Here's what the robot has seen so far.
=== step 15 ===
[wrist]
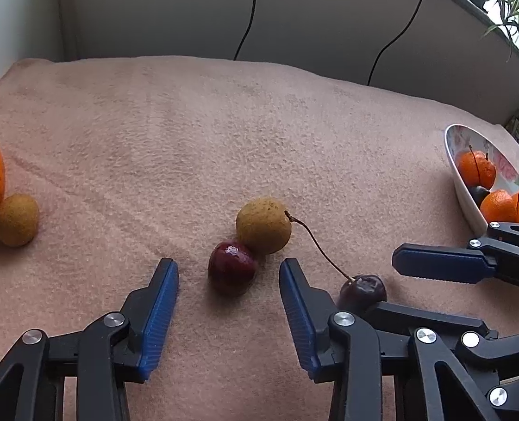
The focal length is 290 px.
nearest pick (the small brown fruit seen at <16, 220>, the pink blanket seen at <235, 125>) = small brown fruit
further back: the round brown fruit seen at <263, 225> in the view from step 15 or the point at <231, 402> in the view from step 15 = round brown fruit seen at <263, 225> in the view from step 15
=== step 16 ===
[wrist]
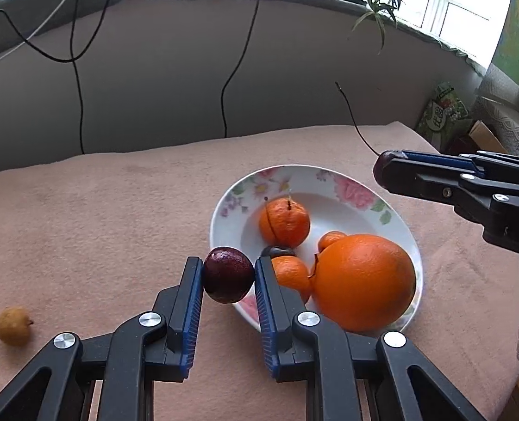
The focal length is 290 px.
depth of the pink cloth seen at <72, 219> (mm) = 212
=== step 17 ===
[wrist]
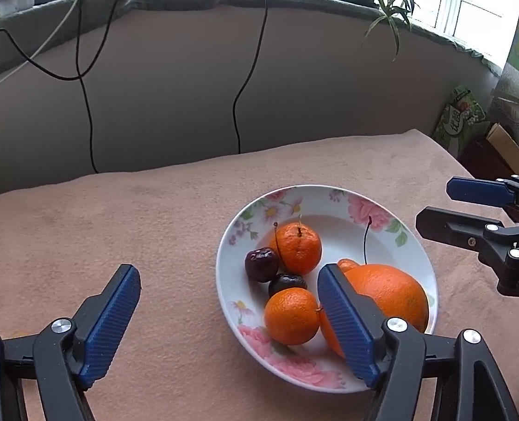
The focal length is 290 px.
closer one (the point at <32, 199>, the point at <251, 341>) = point at <251, 341>
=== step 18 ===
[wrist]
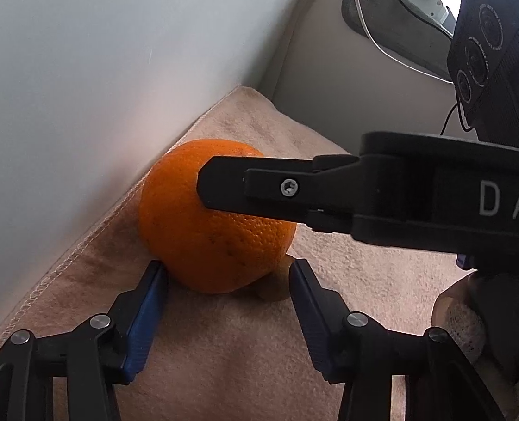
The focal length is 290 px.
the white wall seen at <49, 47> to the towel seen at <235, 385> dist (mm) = 138
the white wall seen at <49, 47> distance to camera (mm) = 45
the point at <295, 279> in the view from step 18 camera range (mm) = 111
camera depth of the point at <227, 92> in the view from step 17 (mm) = 410
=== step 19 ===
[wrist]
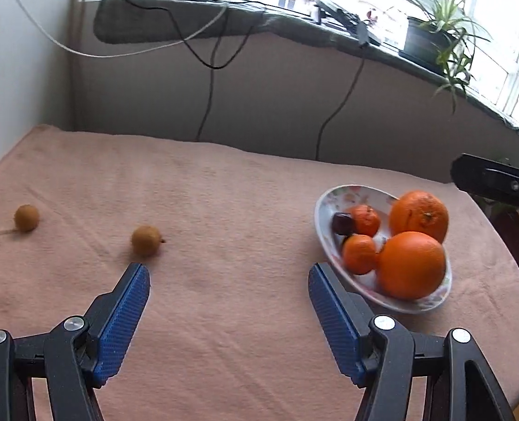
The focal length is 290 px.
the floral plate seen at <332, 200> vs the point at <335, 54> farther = point at <335, 54>
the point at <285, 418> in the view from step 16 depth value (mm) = 143
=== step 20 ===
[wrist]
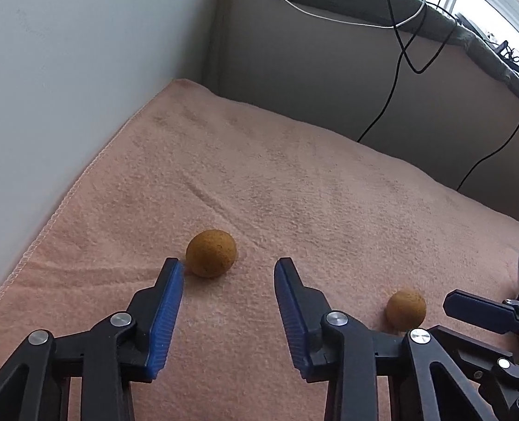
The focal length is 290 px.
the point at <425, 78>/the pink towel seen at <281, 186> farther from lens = point at <425, 78>
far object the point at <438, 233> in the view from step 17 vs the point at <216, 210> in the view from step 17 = point at <216, 210> in the view from step 17
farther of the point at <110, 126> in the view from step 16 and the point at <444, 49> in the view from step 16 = point at <444, 49> in the view from step 16
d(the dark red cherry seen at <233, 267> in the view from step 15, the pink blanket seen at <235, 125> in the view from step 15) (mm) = 111
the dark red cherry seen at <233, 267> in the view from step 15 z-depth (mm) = 117
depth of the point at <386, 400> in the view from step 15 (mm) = 106
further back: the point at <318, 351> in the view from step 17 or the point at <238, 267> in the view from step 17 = point at <238, 267> in the view from step 17
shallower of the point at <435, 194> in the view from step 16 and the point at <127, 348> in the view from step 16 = point at <127, 348> in the view from step 16
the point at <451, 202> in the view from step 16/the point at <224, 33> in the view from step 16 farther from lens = point at <224, 33> in the view from step 16
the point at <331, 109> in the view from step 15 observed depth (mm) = 237
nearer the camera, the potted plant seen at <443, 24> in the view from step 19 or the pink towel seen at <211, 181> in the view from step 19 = pink towel
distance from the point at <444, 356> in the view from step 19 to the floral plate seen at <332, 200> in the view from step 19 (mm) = 258
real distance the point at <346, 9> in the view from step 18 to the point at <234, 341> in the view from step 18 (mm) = 388
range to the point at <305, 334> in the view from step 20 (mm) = 76
